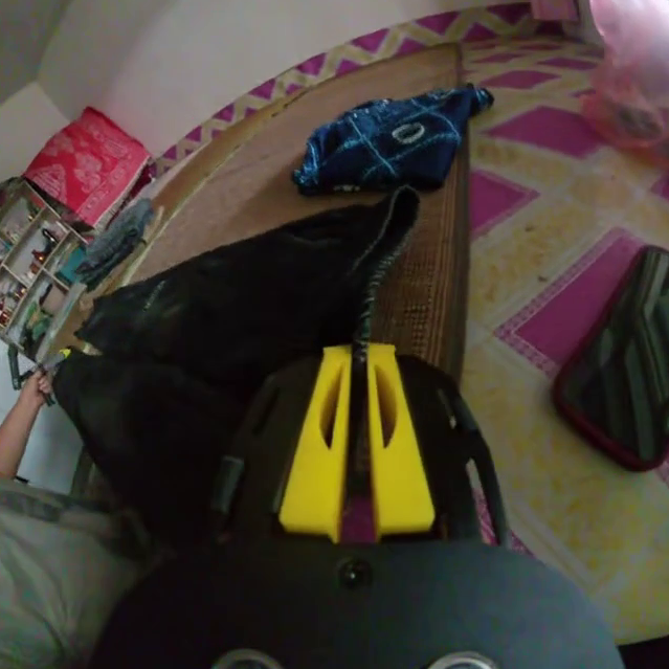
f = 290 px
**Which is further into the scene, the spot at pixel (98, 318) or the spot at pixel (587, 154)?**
The spot at pixel (98, 318).

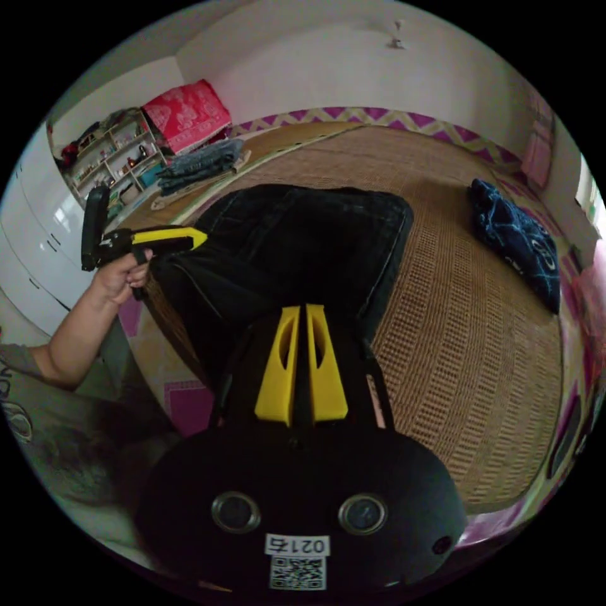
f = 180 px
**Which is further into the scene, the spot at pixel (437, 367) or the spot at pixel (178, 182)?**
The spot at pixel (178, 182).

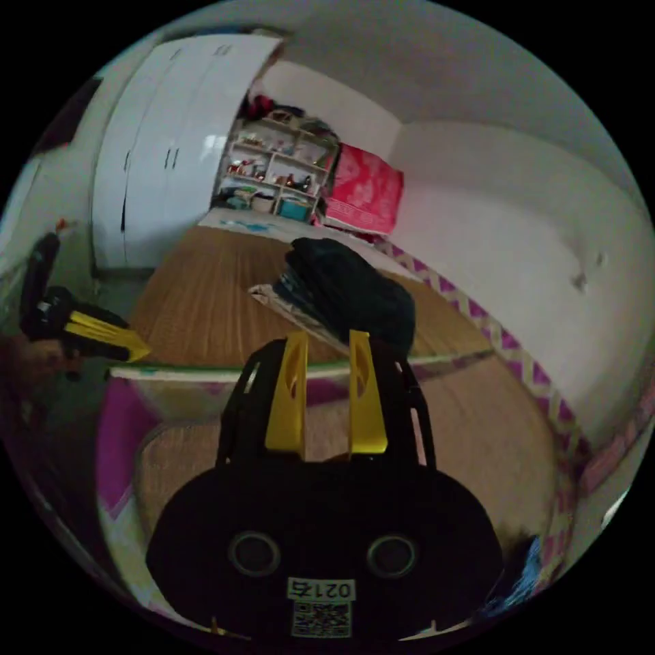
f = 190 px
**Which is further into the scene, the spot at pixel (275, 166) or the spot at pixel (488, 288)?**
The spot at pixel (275, 166).

